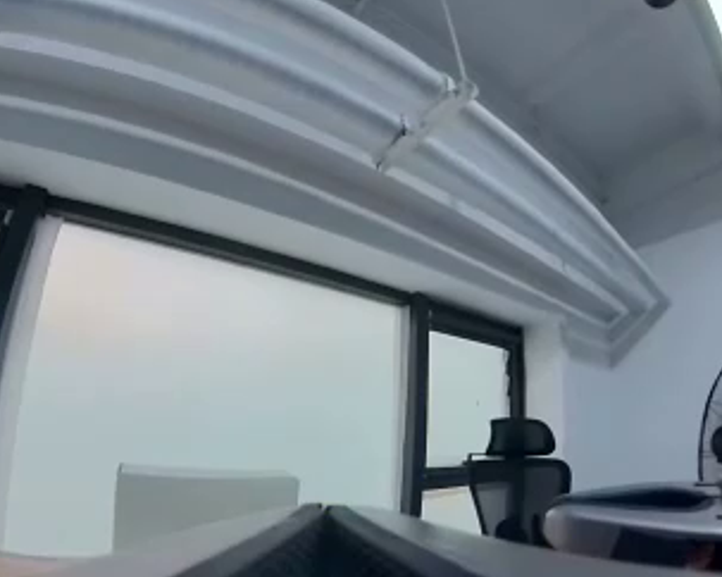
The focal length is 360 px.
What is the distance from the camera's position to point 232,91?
93.1 cm

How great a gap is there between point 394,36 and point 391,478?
89.11 inches

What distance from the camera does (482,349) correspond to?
6.843 feet

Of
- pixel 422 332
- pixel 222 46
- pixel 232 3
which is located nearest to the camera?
pixel 232 3

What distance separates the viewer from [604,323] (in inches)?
105.62

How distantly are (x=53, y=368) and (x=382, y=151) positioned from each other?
131.4cm

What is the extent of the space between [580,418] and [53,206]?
9.787ft

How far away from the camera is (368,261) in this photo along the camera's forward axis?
148.3cm

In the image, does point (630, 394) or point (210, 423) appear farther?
point (630, 394)

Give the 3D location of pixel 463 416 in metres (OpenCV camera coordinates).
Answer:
(0.563, 0.678, 1.845)

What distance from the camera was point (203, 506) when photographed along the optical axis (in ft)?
1.221

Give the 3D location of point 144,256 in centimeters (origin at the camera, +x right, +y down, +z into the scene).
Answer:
(-79.8, -13.4, 119.6)

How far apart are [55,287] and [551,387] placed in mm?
2492

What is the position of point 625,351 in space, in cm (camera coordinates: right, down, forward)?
(211.2, 45.4, 253.5)

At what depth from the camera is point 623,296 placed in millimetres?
2335

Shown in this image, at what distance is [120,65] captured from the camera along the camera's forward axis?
82.8 cm

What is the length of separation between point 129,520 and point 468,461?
1771 millimetres

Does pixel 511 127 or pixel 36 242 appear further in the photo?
pixel 511 127

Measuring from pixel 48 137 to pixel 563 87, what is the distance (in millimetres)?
2873

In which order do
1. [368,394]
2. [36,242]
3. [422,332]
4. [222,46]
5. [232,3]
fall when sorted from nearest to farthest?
[232,3] → [222,46] → [36,242] → [368,394] → [422,332]

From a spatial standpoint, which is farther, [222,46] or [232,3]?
[222,46]

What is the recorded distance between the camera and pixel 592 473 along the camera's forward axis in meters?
2.099

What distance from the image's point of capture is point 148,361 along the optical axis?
110.5 centimetres
